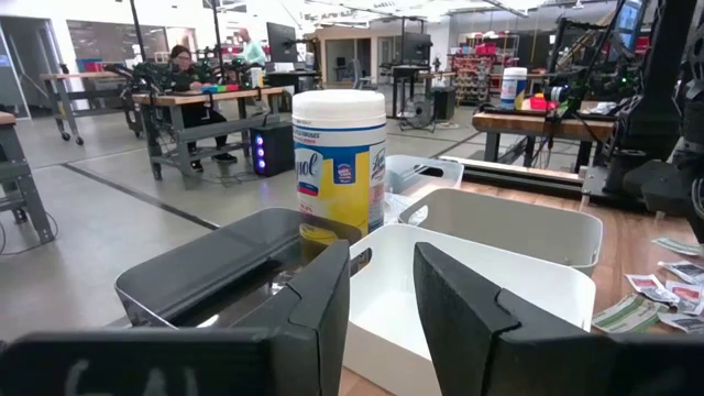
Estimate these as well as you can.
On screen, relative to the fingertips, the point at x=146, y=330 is lower.
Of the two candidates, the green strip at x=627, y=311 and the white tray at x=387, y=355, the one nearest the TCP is the white tray.
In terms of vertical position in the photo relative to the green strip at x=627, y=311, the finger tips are further up.
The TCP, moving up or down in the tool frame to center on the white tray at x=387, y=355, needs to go 14.1 cm down.
